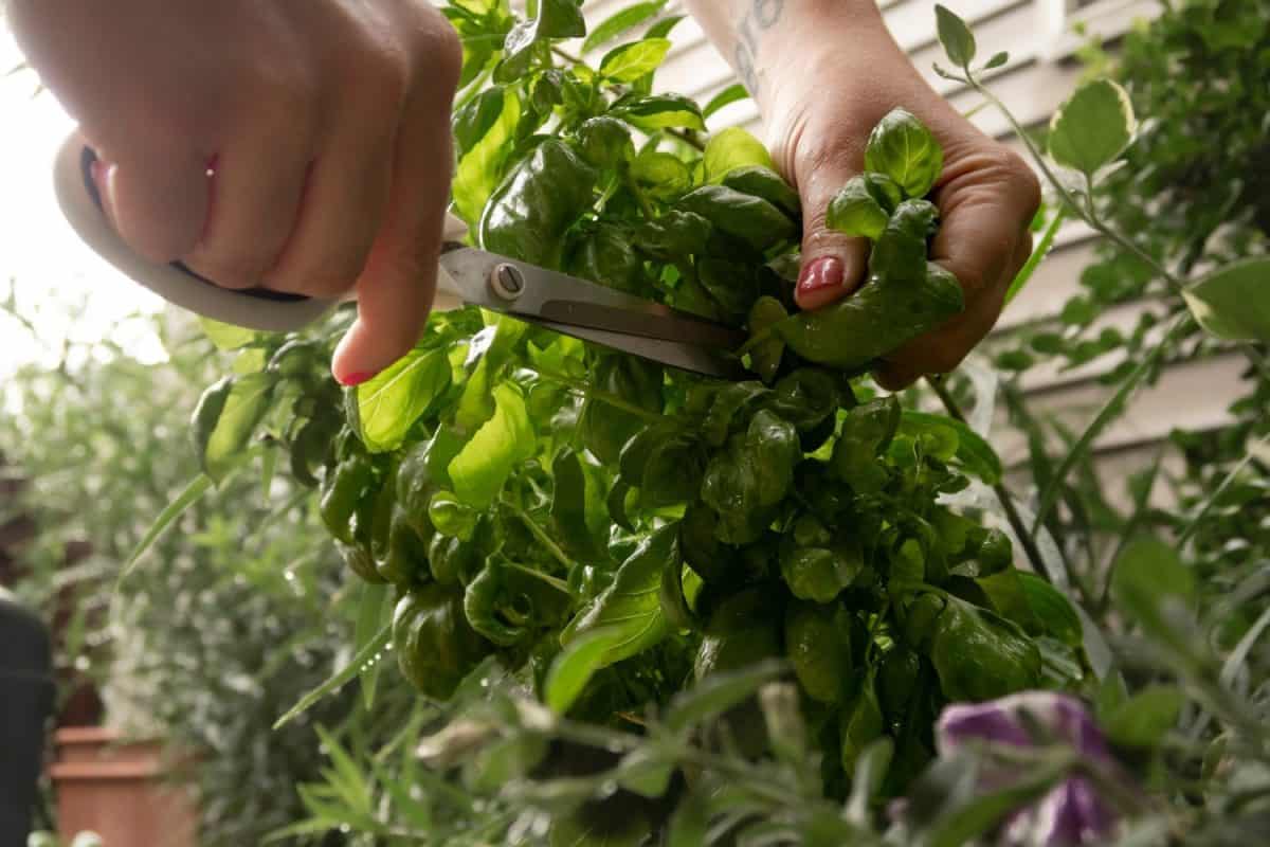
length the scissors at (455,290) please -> Approx. 189 mm
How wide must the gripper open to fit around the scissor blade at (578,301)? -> Approx. 12 mm
